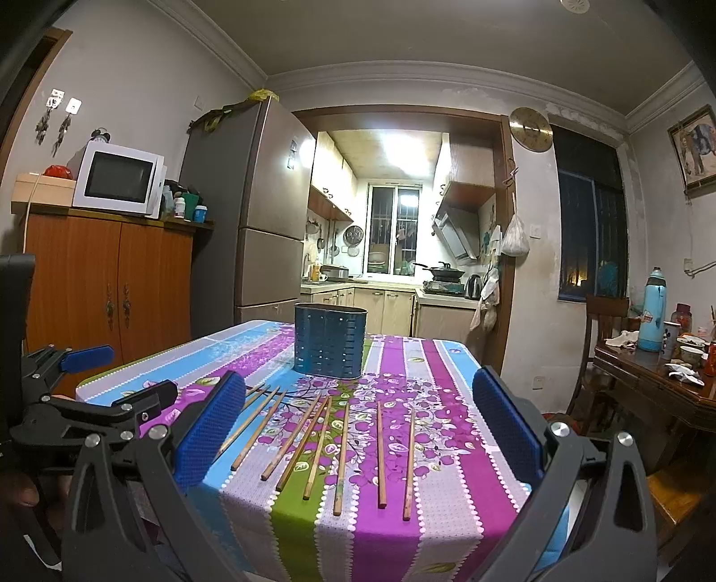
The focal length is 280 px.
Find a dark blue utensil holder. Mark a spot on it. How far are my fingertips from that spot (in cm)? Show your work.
Where the fingertips would meet: pixel (361, 371), depth ~ 12.9 cm
Dark blue utensil holder: pixel (329, 332), depth ~ 53.1 cm
Forward = object depth - fingertip depth = 53.1 - 12.9 = 40.2 cm
Right of the fingertips ~ -5.9 cm
Down from the fingertips ~ 3.4 cm
Straight-line distance = sqrt(forward**2 + right**2 + down**2) = sqrt(40.2**2 + (-5.9)**2 + 3.4**2) = 40.8 cm
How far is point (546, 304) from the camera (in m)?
1.469
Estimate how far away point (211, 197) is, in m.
1.153
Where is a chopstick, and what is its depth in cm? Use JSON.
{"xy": [326, 417], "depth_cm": 37.7}
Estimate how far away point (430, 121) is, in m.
1.624
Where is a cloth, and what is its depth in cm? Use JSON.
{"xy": [468, 498], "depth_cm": 21.6}
